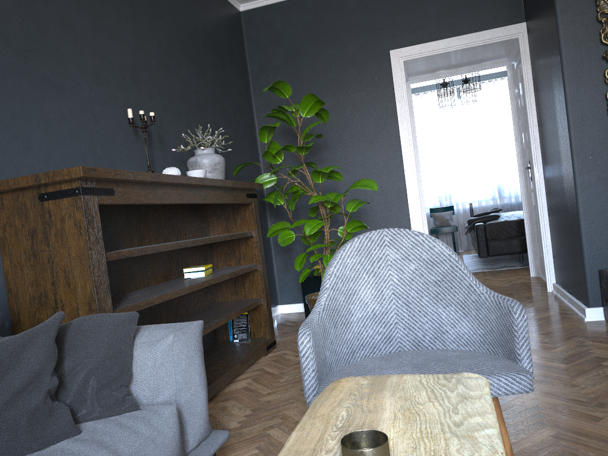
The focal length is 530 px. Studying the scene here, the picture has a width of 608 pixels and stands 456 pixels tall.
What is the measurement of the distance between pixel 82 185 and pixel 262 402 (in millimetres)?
1361

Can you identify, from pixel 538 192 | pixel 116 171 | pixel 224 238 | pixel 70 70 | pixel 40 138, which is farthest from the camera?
pixel 538 192

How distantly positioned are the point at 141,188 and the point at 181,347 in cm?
96

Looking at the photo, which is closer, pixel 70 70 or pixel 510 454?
pixel 510 454

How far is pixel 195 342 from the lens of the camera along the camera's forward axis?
5.45ft

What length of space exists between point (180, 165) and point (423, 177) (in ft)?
20.7

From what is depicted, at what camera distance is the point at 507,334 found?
150 cm

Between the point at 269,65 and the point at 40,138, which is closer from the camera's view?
the point at 40,138

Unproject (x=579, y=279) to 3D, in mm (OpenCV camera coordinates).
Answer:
(1870, 296, 3577)

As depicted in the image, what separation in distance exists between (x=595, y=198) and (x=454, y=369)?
8.03 feet

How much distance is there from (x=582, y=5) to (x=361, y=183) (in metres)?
1.76

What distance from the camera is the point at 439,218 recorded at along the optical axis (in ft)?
28.9

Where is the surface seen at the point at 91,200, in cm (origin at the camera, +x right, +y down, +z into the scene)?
(-80, -13, 199)

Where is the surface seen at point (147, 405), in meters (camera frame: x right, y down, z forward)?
(-0.44, 0.48, 1.49)

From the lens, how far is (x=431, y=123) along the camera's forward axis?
355 inches

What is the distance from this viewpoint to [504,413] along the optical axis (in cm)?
212

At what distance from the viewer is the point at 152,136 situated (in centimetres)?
327

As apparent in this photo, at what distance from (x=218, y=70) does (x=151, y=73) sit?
1.12m

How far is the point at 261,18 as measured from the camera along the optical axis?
5.03 metres

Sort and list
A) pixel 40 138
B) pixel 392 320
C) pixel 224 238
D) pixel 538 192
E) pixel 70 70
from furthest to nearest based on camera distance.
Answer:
pixel 538 192
pixel 224 238
pixel 70 70
pixel 40 138
pixel 392 320

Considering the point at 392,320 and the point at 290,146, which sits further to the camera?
the point at 290,146

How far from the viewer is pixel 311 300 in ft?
12.5

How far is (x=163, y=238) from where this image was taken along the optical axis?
3.17 metres
